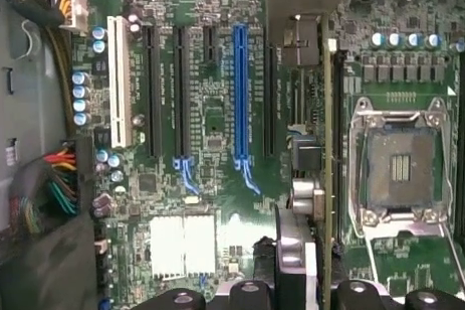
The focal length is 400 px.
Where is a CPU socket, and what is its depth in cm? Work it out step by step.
Location: (397, 165)
Edge pixels: (398, 111), (400, 233)
Size in pixels = √((400 - 398)² + (233 - 111)²) = 122 px
Actual size ≈ 8.7 cm
Depth = focal length × actual size / size in pixels = 400 × 8.7 / 122 = 28.5 cm
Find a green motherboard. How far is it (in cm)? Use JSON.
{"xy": [206, 189], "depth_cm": 28.1}
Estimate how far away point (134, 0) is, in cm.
26.8
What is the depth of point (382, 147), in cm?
28.6
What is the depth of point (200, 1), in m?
0.271
